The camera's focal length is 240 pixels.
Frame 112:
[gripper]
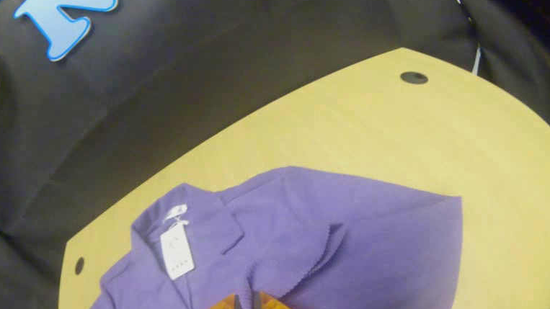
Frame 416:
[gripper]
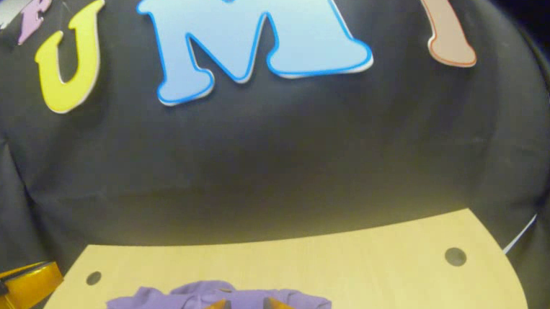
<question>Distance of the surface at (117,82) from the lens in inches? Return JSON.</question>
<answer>{"value_in": 14.3}</answer>
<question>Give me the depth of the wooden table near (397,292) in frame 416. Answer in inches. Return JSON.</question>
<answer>{"value_in": 11.3}</answer>
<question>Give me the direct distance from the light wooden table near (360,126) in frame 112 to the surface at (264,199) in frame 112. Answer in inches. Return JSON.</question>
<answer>{"value_in": 7.4}</answer>
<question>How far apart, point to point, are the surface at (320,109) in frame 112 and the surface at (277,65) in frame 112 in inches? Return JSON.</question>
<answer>{"value_in": 5.2}</answer>
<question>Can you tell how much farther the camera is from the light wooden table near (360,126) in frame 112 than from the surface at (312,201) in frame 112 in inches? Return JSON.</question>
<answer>{"value_in": 3.4}</answer>
